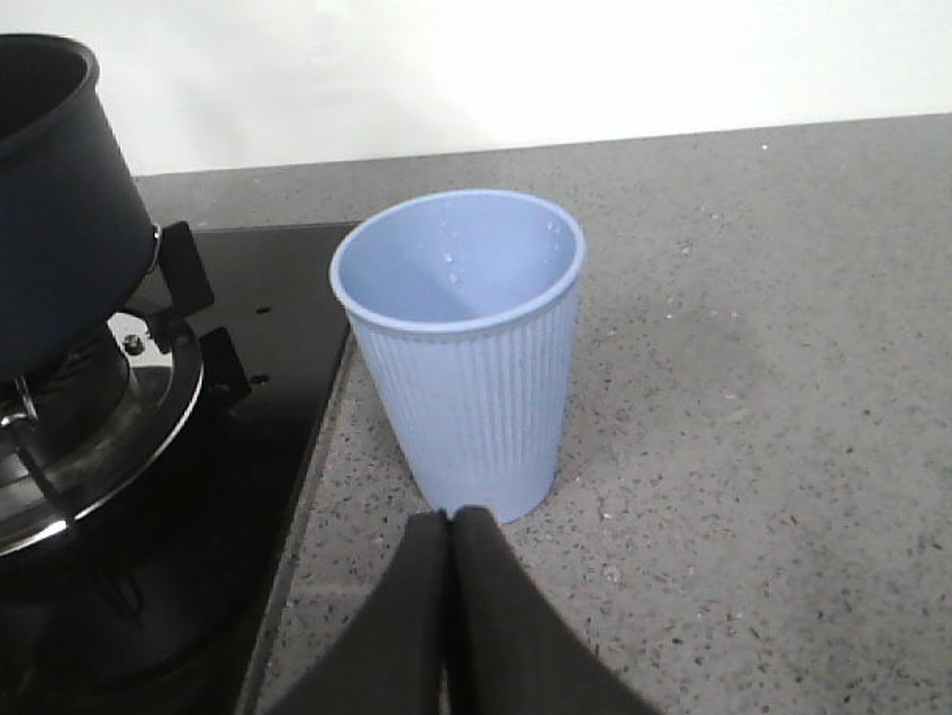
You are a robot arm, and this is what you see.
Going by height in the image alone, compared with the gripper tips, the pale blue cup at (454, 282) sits higher.
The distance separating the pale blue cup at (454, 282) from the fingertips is 18.9 cm.
